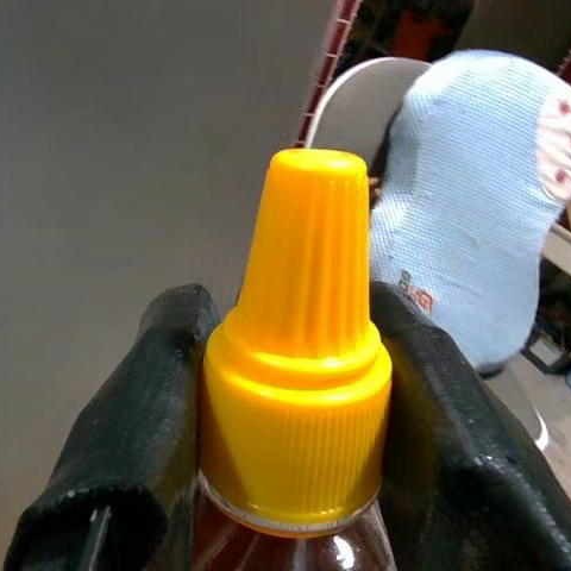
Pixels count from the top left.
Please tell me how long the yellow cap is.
53 mm.
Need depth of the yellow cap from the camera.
65 mm.
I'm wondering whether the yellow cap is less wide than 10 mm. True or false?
False.
